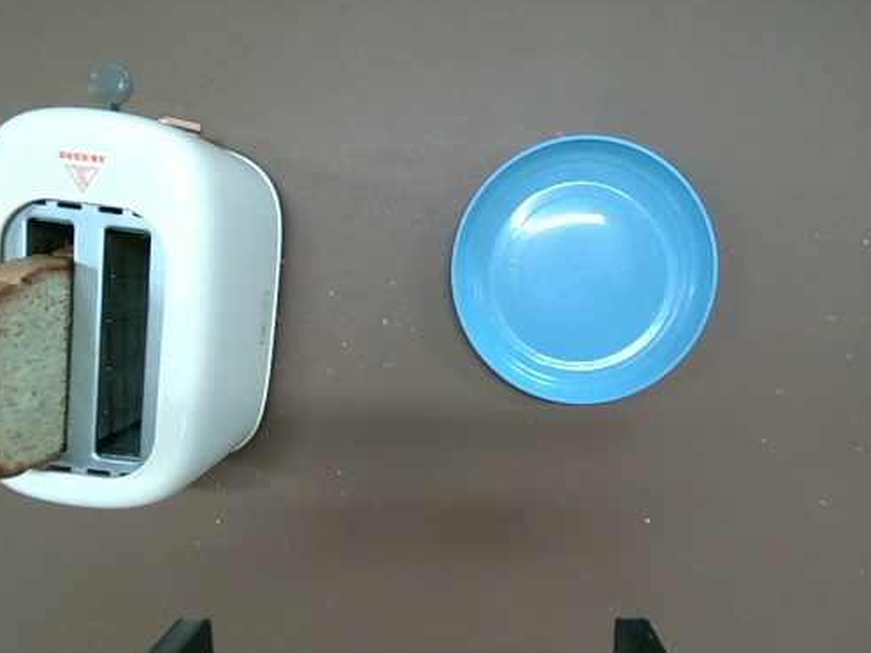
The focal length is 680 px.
Query: Which way, left or right, should the blue plate at column 583, row 250 be dragged across the image to reach the toaster?
A) left
B) right
Result: A
Query: Is the gripper to the left or right of the slice in the image?
A) left
B) right
Result: B
Query: Relative to the photo, should the slice be pushed down or up so it arrives at the toaster?
A) up
B) down
Result: A
Query: Judging by depth from the camera, is the blue plate at column 583, row 250 closer or farther than the slice?
A) farther
B) closer
Result: A
